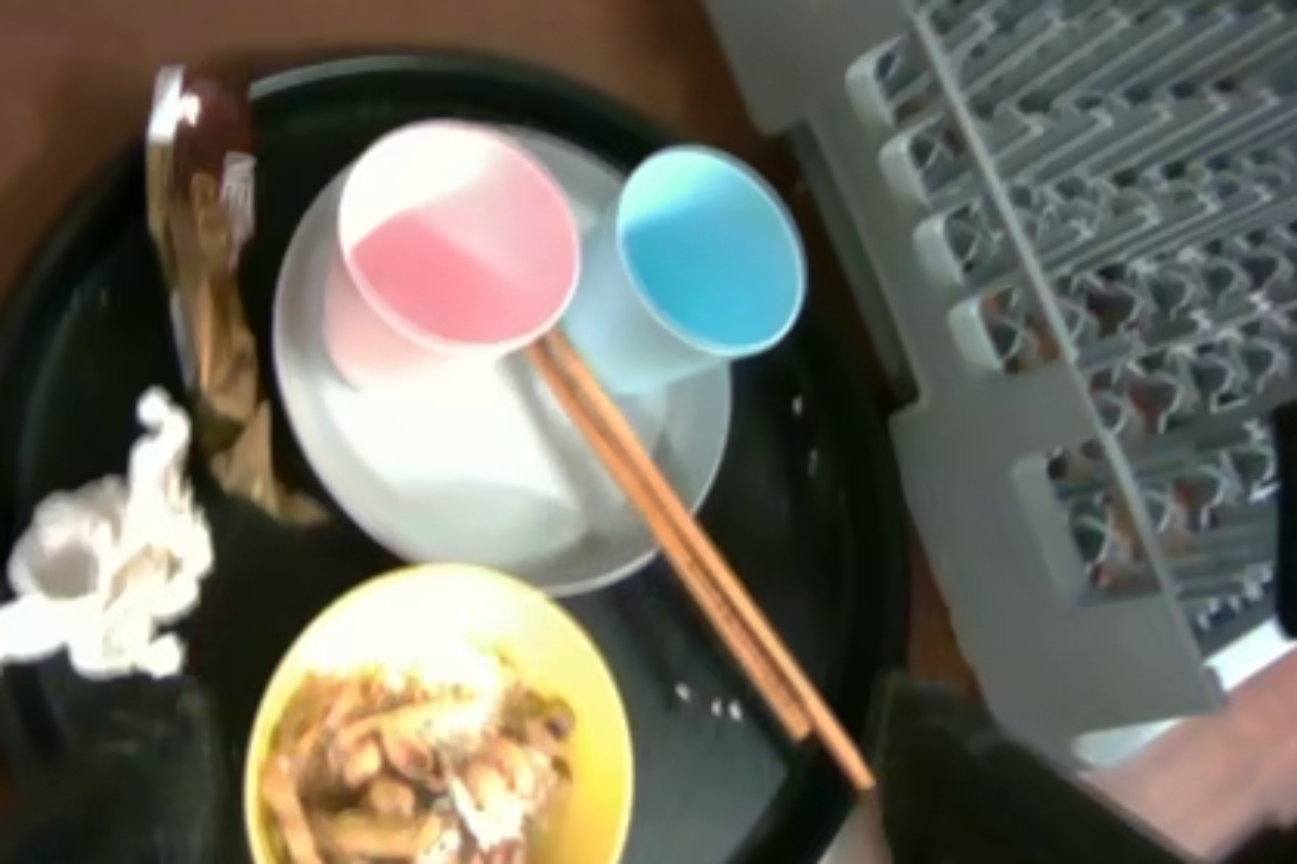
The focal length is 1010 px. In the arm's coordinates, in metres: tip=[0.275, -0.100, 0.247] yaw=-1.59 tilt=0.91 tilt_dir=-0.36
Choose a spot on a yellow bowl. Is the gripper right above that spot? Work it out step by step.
Yellow bowl: at (428, 608)
Where the gripper would land: (238, 754)
Gap right in the image ~ 0.058 m
Gap up in the image ~ 0.047 m
Image right, in the arm's axes = (cos(yaw), sin(yaw)) = (cos(-1.59), sin(-1.59)) = (-0.019, -1.000)
Image up, in the arm's axes = (-sin(yaw), cos(yaw)) = (1.000, -0.019)
Move = gap right * image right + gap up * image up = 0.058 * (-0.019, -1.000) + 0.047 * (1.000, -0.019) = (0.046, -0.059) m
New position = tip + move = (0.275, -0.100) + (0.046, -0.059) = (0.321, -0.159) m
Length of the move = sqrt(0.046**2 + (-0.059)**2) = 0.075 m
Lined up (within 0.02 m)? 0.075 >= 0.02, so no
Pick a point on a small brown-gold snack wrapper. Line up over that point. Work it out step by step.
Small brown-gold snack wrapper: at (199, 113)
Where the gripper would land: (238, 754)
Gap right in the image ~ -0.038 m
Gap up in the image ~ 0.204 m
Image right, in the arm's axes = (cos(yaw), sin(yaw)) = (cos(-1.59), sin(-1.59)) = (-0.019, -1.000)
Image up, in the arm's axes = (-sin(yaw), cos(yaw)) = (1.000, -0.019)
Move = gap right * image right + gap up * image up = -0.038 * (-0.019, -1.000) + 0.204 * (1.000, -0.019) = (0.205, 0.034) m
New position = tip + move = (0.275, -0.100) + (0.205, 0.034) = (0.480, -0.066) m
Length of the move = sqrt(0.205**2 + 0.034**2) = 0.208 m
Lined up already (within 0.02 m)? 0.208 >= 0.02, so no
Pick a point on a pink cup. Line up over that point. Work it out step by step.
Pink cup: at (456, 264)
Where the gripper would land: (238, 754)
Gap right in the image ~ 0.046 m
Gap up in the image ~ 0.149 m
Image right, in the arm's axes = (cos(yaw), sin(yaw)) = (cos(-1.59), sin(-1.59)) = (-0.019, -1.000)
Image up, in the arm's axes = (-sin(yaw), cos(yaw)) = (1.000, -0.019)
Move = gap right * image right + gap up * image up = 0.046 * (-0.019, -1.000) + 0.149 * (1.000, -0.019) = (0.148, -0.049) m
New position = tip + move = (0.275, -0.100) + (0.148, -0.049) = (0.423, -0.149) m
Length of the move = sqrt(0.148**2 + (-0.049)**2) = 0.156 m
Lined up already (within 0.02 m)? 0.156 >= 0.02, so no
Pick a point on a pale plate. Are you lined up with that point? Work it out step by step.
Pale plate: at (462, 475)
Where the gripper would land: (238, 754)
Gap right in the image ~ 0.074 m
Gap up in the image ~ 0.099 m
Image right, in the arm's axes = (cos(yaw), sin(yaw)) = (cos(-1.59), sin(-1.59)) = (-0.019, -1.000)
Image up, in the arm's axes = (-sin(yaw), cos(yaw)) = (1.000, -0.019)
Move = gap right * image right + gap up * image up = 0.074 * (-0.019, -1.000) + 0.099 * (1.000, -0.019) = (0.098, -0.076) m
New position = tip + move = (0.275, -0.100) + (0.098, -0.076) = (0.373, -0.176) m
Length of the move = sqrt(0.098**2 + (-0.076)**2) = 0.124 m
Lined up (within 0.02 m)? 0.124 >= 0.02, so no
